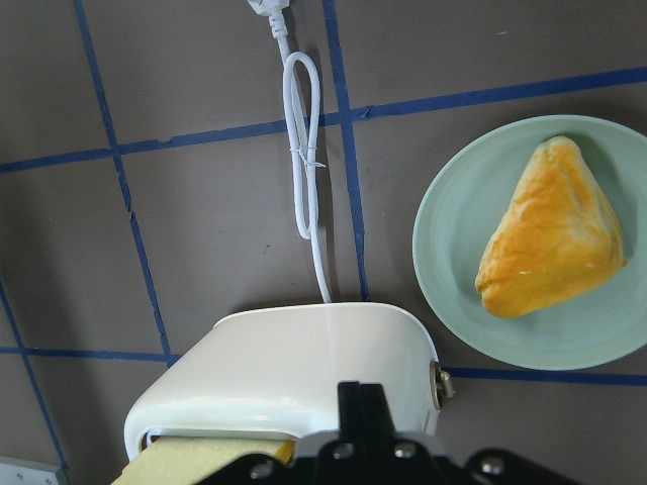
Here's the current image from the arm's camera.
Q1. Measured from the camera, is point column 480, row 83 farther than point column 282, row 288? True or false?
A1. false

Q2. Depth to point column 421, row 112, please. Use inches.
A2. 14.6 inches

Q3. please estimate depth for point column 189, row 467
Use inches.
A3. 12.0 inches

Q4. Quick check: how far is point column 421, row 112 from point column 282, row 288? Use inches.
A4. 8.3 inches

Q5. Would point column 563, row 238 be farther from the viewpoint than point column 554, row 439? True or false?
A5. false

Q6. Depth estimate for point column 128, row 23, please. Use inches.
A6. 16.8 inches

